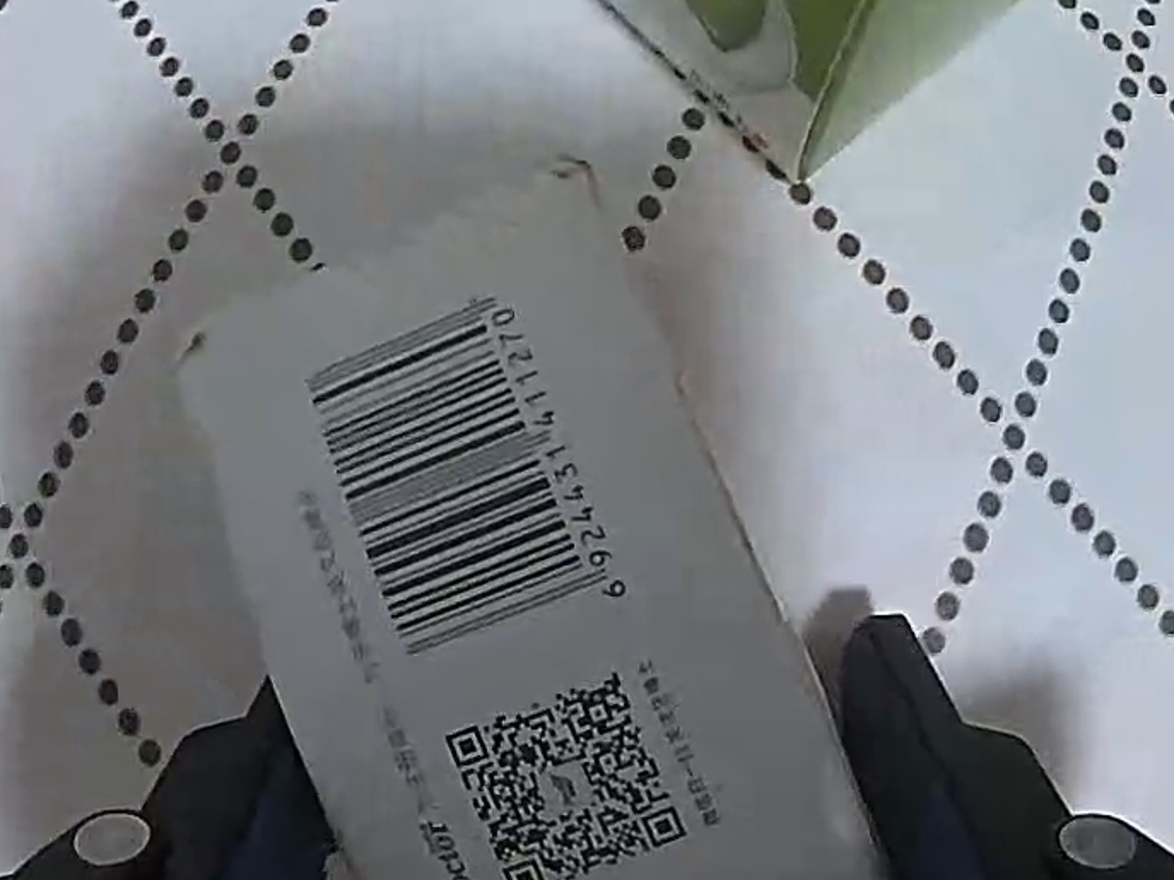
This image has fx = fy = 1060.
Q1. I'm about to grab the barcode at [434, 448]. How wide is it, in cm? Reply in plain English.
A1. The breadth of the barcode at [434, 448] is about 1.9 cm.

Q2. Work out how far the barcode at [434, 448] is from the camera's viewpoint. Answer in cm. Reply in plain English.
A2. The range from the camera to the barcode at [434, 448] is 9.5 cm.

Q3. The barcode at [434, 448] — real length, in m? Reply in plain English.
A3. Physically, the barcode at [434, 448] is about 0.028 m in length.

